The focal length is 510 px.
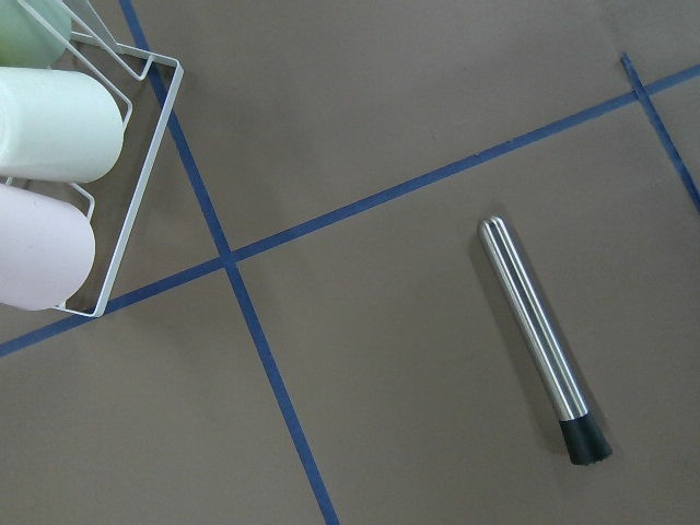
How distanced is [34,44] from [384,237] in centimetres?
29.0

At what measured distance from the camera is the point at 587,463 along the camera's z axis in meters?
0.395

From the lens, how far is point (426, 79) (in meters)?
0.456

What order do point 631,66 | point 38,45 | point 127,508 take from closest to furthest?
point 38,45, point 127,508, point 631,66

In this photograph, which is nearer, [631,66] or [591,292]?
[591,292]

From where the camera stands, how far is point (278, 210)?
1.422 feet

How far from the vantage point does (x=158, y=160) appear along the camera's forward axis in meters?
0.434

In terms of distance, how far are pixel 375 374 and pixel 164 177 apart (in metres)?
0.243

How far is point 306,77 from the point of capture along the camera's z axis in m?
0.451

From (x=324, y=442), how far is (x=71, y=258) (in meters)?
0.231

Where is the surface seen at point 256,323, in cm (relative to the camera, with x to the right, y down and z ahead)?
(-7.8, 4.8, 42.0)

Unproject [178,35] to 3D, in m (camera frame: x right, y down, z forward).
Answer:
(-0.152, -0.204, 0.451)

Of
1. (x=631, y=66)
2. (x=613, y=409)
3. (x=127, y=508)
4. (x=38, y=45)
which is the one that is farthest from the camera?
(x=631, y=66)

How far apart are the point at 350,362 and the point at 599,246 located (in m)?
0.238

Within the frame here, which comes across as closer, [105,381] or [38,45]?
[38,45]

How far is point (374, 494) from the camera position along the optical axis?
1.331 feet

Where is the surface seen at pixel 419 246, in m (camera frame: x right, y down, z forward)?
(0.059, -0.016, 0.435)

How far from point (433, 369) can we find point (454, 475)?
8.5 cm

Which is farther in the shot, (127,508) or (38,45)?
(127,508)

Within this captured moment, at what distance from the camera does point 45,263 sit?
0.984 ft

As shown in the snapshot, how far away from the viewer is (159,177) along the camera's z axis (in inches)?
17.01

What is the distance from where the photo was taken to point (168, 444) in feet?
1.322

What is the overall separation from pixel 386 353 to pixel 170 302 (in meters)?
0.183
